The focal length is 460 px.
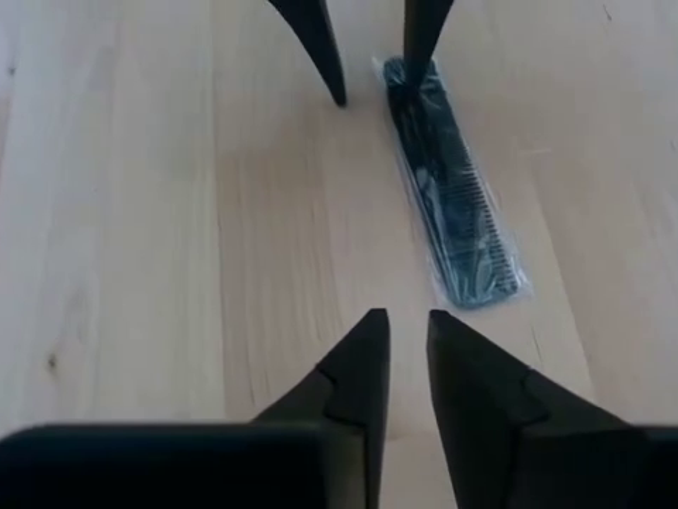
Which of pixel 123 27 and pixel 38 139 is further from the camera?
pixel 123 27

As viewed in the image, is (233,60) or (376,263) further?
(233,60)

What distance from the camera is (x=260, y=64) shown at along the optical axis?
0.226 metres

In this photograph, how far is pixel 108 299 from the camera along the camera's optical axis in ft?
0.618

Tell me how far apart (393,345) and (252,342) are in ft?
0.180

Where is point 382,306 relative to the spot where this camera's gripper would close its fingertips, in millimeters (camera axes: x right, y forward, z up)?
(0, 75, -3)

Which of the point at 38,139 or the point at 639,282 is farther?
the point at 38,139

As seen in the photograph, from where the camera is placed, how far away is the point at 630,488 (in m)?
0.037

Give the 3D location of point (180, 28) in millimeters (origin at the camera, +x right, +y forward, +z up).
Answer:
(-80, 235, 114)

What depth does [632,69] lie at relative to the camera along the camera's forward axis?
22.0cm

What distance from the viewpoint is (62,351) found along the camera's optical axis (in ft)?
0.597

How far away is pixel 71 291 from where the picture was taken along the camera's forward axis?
190 mm

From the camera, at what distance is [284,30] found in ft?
0.765

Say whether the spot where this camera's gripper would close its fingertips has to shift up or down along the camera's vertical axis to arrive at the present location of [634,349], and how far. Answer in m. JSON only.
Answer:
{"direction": "down", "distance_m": 0.020}

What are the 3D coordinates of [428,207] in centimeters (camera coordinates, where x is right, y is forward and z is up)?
(3.9, 19.7, 2.1)

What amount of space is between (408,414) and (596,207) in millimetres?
122

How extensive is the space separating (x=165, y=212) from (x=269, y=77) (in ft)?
0.269

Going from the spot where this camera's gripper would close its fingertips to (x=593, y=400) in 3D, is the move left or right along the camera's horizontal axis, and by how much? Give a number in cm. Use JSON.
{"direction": "right", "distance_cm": 7.9}

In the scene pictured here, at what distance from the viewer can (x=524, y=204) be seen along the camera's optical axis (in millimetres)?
197

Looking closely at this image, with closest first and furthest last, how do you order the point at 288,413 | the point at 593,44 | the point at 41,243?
the point at 288,413
the point at 41,243
the point at 593,44

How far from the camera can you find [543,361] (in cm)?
17.4

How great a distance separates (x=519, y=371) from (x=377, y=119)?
0.163 metres

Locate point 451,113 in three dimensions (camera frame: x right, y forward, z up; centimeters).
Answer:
(5.3, 21.3, 6.6)

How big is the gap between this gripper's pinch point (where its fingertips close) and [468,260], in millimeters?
89

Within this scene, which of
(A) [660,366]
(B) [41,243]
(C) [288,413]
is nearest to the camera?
(C) [288,413]

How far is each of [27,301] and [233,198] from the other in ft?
0.295

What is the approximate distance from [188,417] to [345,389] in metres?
0.125
